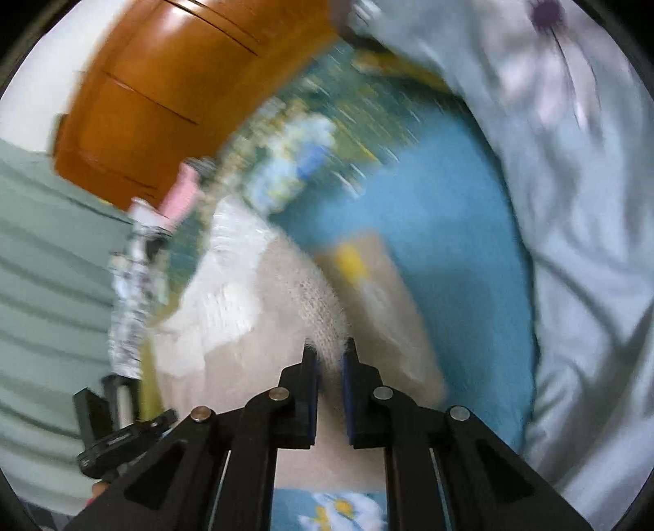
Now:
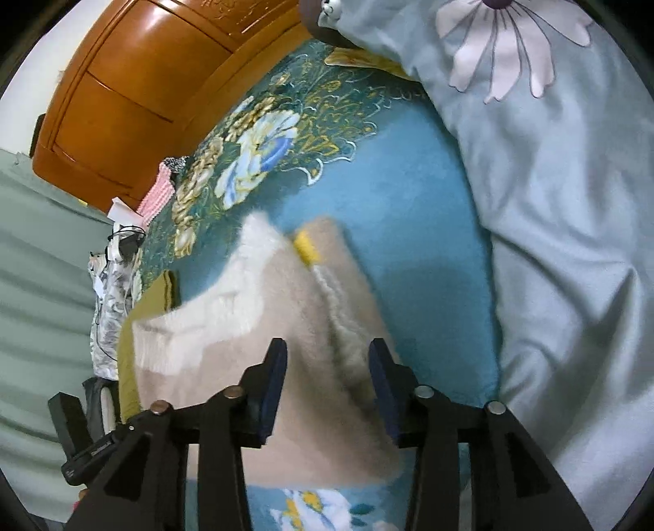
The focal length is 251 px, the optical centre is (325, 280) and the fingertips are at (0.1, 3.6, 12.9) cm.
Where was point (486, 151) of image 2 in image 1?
[530, 174]
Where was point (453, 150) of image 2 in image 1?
[493, 168]
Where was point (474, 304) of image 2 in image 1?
[514, 321]
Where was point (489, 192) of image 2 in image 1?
[533, 216]
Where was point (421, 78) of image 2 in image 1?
[465, 94]
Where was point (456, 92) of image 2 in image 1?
[501, 112]
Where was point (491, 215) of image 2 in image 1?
[534, 237]
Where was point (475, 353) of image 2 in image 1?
[512, 370]
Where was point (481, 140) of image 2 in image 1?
[526, 163]
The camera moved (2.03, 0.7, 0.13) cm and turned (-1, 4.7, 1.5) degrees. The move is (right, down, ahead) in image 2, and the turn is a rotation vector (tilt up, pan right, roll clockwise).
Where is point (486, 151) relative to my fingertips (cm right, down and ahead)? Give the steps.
In image 1: (530, 174)
Lens distortion: too large to triangulate
Depth ≈ 11.8 cm
Right of the camera ≈ 10.1 cm
Down from the camera ≈ -8.1 cm
From the fingertips = (right, down, depth) - fingertips = (10.1, -8.1, 11.8) - (0.1, 3.6, 12.9) = (10.0, -11.7, -1.1) cm
Between the fingers? no
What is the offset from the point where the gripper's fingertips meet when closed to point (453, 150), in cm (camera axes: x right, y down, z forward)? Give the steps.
In image 1: (493, 168)
Lens distortion: too large to triangulate
Depth ≈ 17.5 cm
Right of the camera ≈ 11.0 cm
Down from the camera ≈ -11.3 cm
From the fingertips = (right, down, depth) - fingertips = (11.0, -11.3, 17.5) - (0.1, 3.6, 12.9) = (10.9, -14.9, 4.6) cm
Between the fingers? no
